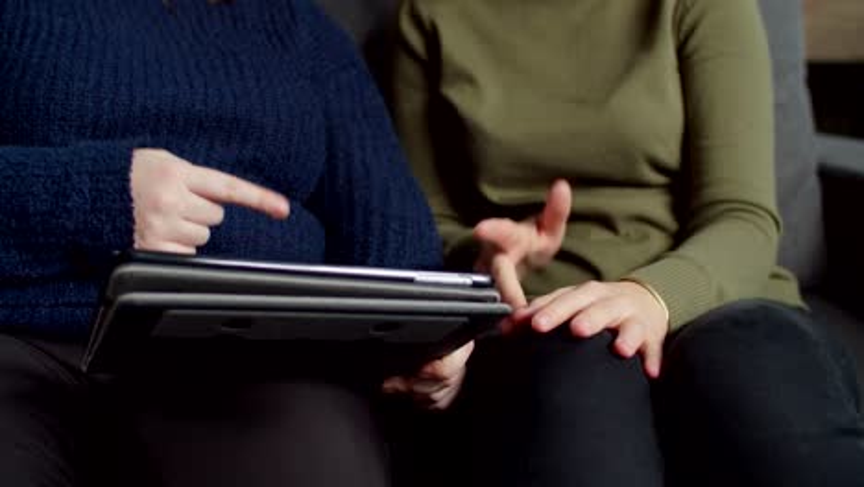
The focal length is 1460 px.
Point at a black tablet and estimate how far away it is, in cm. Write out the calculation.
Pixel: (287, 310)
Edges: (98, 314), (508, 310)
Apparent span = sqrt((508 - 98)^2 + (314 - 310)^2) = 410 px
Real span ≈ 25.0 cm
Distance = focal length * real span / apparent span = 1460 * 25.0 / 410 = 89.0 cm
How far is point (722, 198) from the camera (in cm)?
127.0
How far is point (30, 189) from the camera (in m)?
1.068
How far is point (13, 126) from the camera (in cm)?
114.6
